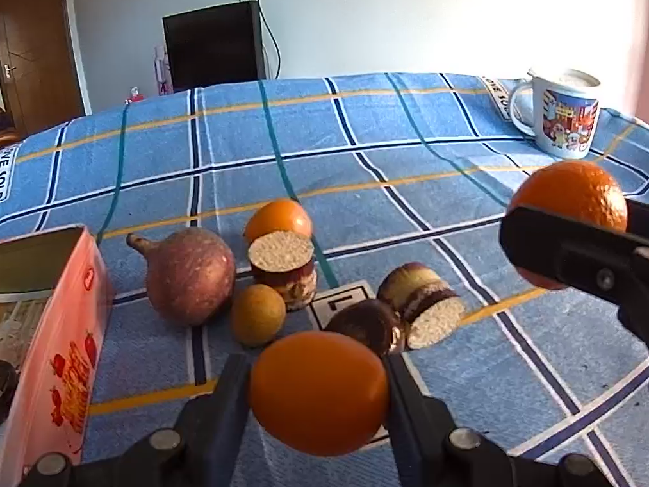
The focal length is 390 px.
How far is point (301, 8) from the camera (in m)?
1.37
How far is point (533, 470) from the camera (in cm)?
6.7
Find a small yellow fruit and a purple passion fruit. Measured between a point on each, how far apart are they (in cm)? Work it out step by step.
Small yellow fruit: at (257, 313), depth ≈ 17.8 cm
Purple passion fruit: at (190, 275), depth ≈ 17.3 cm
Difference in the image plane ≈ 3.5 cm
Depth difference = 17.8 - 17.3 = 0.5 cm
Straight-line distance = √(difference in the image plane² + depth difference²) = √(3.5² + 0.5²) = 3.5 cm
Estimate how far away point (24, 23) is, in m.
2.58
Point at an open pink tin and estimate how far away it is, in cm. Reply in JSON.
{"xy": [50, 362], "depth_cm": 13.1}
